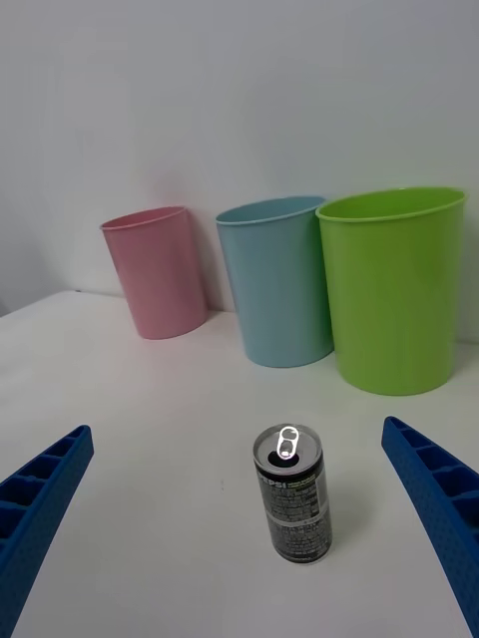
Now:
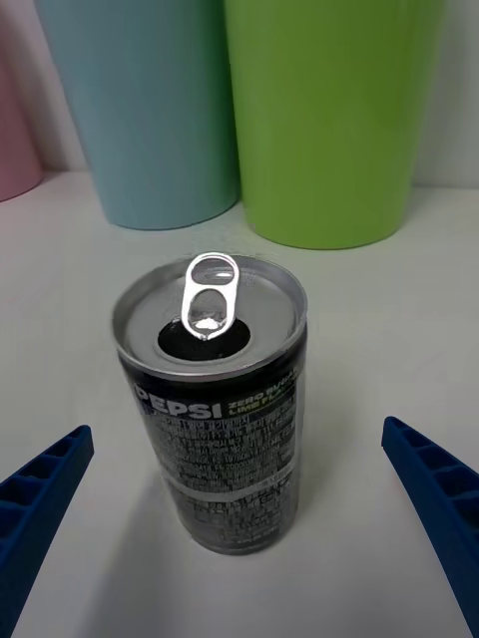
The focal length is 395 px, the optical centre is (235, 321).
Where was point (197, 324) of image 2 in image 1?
[282, 453]
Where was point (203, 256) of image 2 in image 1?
[286, 427]
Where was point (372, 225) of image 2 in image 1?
[418, 382]
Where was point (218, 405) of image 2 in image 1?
[284, 483]
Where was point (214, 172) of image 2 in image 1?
[316, 334]
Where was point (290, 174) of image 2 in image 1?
[360, 349]
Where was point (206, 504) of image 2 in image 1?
[281, 527]
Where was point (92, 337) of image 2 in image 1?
[234, 439]
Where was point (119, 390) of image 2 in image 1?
[247, 472]
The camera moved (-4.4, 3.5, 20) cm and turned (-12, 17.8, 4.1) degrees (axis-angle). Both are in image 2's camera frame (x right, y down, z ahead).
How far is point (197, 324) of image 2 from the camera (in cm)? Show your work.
Match in image 1: (282, 453)
Lens distortion: small
With the camera's turn undone = (282, 453) rotated by (12, -17.8, -4.1) degrees = (165, 367)
Parallax in y = 367 - 324 = 43 px
Pixels from centre = 367 - 321 = 46 px
Depth = (focal length * move down - pixels from centre * move ahead) / parallax = (395 * 3.5 - 46 * 20) / 43 = (1382.5 - 920) / 43 = 462.5 / 43 = 10.8 cm
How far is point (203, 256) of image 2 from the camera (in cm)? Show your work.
Match in image 1: (286, 427)
Lens distortion: small
With the camera's turn undone = (286, 427) rotated by (12, -17.8, -4.1) degrees = (167, 342)
Parallax in y = 342 - 256 = 86 px
Pixels from centre = 342 - 321 = 21 px
Depth = (focal length * move down - pixels from centre * move ahead) / parallax = (395 * 3.5 - 21 * 20) / 86 = (1382.5 - 420) / 86 = 962.5 / 86 = 11.2 cm
